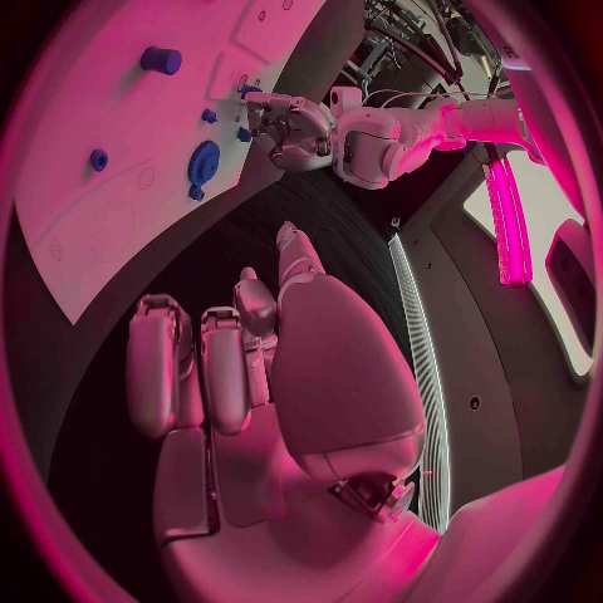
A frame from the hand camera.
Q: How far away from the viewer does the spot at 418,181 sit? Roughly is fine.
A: roughly 86 in
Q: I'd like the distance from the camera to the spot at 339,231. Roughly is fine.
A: roughly 66 in
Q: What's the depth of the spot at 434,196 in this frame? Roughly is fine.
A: roughly 85 in
